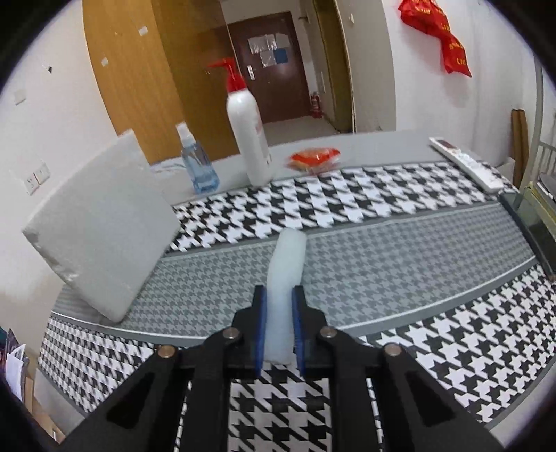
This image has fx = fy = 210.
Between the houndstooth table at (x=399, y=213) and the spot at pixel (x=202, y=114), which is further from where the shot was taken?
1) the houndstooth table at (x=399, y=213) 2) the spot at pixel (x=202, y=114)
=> 2)
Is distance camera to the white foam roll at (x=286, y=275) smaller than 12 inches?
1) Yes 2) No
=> 1)
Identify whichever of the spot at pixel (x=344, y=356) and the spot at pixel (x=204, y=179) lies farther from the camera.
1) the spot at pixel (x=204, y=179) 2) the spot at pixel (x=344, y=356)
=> 1)
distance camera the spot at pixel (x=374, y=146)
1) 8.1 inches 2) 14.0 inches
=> 2)
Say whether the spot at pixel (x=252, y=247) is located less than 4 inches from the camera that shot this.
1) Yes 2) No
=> 2)
